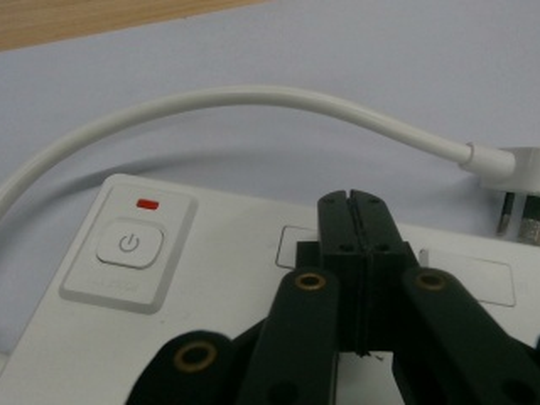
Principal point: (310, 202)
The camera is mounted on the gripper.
Tell me the x, y and z of the power button as seen from the camera, in centimetres, with x right, y down, z forward. (-5.4, 1.1, 10.9)
What would the coordinates of the white plastic power strip be in the camera's reference frame (x right, y down, z forward), in centimetres? (-4.0, 1.7, 11.0)
